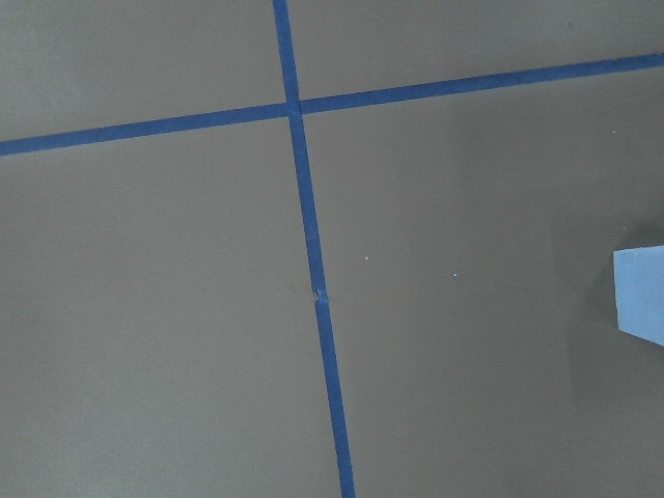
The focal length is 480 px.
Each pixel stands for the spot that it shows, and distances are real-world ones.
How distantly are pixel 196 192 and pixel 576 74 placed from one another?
290 mm

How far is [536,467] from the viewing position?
0.363 m

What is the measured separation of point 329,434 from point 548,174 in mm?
251

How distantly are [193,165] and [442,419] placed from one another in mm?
262

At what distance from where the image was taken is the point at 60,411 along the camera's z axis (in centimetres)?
35.6

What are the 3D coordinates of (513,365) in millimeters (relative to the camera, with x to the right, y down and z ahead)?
(134, 85, 360)

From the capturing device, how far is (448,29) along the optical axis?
35.0 cm

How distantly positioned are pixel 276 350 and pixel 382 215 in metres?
0.126

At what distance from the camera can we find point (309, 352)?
1.170 ft

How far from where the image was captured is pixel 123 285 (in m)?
0.353

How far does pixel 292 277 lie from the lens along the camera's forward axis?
13.95 inches

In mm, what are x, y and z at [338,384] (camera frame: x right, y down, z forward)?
(5, 98, 358)

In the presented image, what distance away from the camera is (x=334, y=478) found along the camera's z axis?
1.181 ft

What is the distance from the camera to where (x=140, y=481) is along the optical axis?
35.8 cm

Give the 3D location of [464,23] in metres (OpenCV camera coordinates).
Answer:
(0.096, -0.166, 0.350)

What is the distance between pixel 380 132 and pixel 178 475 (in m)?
0.294

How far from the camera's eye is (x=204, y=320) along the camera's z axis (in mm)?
355
